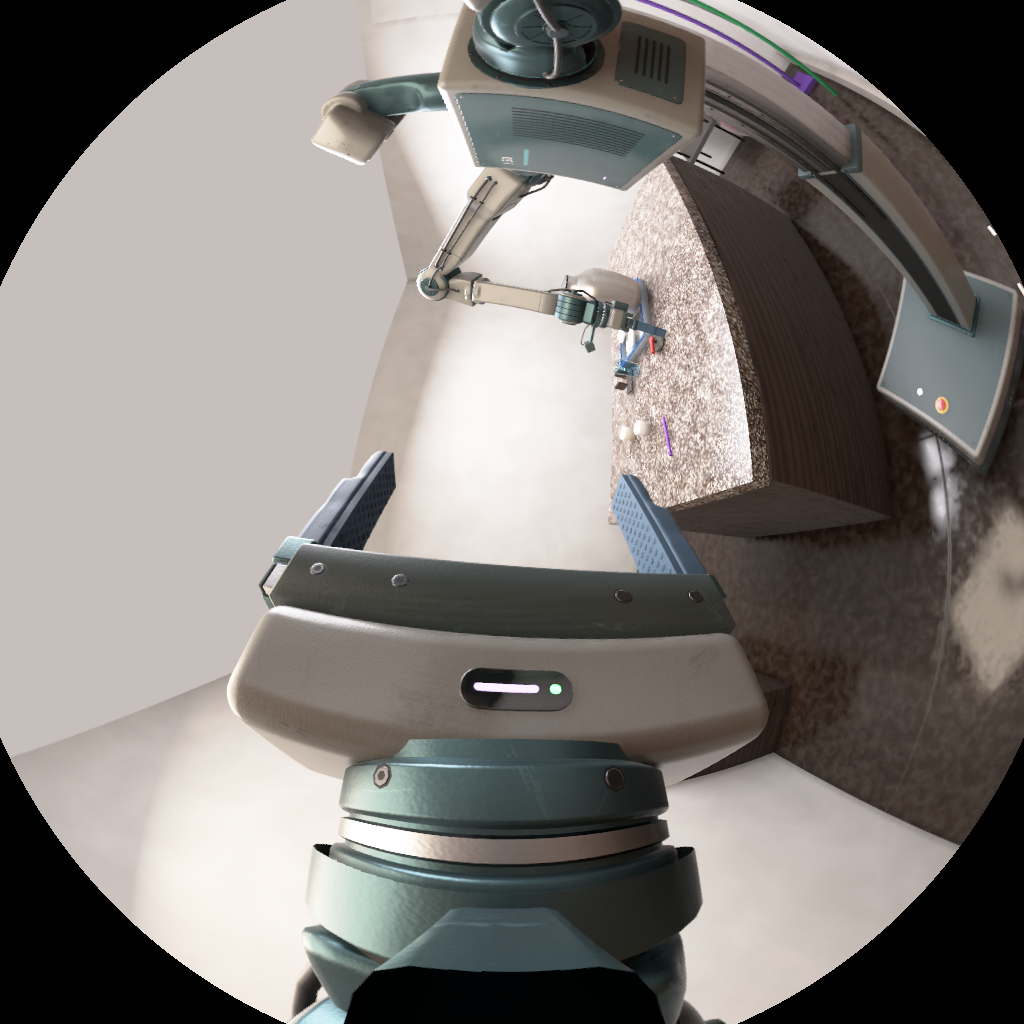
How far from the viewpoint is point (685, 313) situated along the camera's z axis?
2.842ft

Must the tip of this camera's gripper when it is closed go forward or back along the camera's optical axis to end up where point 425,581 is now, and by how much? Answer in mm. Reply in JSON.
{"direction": "back", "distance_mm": 92}

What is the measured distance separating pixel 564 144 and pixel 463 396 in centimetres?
287.0

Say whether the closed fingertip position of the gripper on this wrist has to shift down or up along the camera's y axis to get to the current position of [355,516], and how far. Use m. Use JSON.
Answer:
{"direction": "down", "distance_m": 0.018}

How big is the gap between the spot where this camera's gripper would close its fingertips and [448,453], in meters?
2.852

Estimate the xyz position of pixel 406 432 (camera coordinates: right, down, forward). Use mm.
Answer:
(-959, -723, 2909)

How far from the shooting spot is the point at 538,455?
117.29 inches

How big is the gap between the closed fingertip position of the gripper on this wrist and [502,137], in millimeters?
472

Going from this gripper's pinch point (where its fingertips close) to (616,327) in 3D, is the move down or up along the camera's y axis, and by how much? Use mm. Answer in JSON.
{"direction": "up", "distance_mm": 399}

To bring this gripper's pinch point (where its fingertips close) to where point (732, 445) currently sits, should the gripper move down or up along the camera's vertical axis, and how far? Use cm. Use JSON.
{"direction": "up", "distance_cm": 14.1}

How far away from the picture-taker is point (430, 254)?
275.4 centimetres

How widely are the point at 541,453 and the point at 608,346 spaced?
1485 millimetres

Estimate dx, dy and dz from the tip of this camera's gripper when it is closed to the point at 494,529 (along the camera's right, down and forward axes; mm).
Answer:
(-146, 165, 2696)

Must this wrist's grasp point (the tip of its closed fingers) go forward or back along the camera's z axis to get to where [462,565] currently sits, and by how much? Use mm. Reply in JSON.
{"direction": "back", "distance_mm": 86}

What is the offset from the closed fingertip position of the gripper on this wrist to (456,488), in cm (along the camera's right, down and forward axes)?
(-47.6, -18.7, 271.6)

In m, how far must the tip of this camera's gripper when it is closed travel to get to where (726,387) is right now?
0.810

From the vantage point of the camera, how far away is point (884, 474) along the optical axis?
0.660m

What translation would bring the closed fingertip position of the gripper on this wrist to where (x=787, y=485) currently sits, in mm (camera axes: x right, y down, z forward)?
(645, -46, 438)

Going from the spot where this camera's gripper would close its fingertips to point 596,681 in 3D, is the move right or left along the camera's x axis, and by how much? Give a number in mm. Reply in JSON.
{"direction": "right", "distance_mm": 18}

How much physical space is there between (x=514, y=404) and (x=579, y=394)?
653 mm
